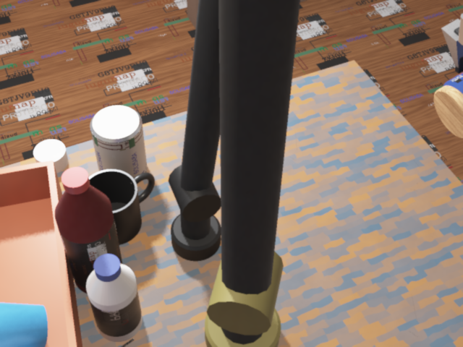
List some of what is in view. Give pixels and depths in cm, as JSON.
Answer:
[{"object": "cap", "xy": [52, 152], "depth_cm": 100.2}]

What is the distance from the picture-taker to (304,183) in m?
1.012

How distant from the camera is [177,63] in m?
2.124

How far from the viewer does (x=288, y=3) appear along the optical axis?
1.405 feet

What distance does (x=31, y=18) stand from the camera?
225.6 centimetres

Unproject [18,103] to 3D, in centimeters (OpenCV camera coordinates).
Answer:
(-65.0, -21.5, 199.1)

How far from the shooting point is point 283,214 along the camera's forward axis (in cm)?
97.3

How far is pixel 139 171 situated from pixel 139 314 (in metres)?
0.238

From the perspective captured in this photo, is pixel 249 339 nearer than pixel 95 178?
Yes

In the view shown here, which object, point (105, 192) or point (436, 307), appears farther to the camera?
point (105, 192)

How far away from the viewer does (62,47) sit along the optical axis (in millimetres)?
2163

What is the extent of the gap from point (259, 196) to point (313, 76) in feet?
2.092

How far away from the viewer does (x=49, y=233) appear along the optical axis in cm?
93.6

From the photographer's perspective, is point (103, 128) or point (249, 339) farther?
point (103, 128)

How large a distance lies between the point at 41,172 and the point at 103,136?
0.347ft

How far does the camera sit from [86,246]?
2.584ft

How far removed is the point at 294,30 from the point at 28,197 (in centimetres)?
62.8

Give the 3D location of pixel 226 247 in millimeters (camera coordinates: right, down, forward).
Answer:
(-5, 74, 655)
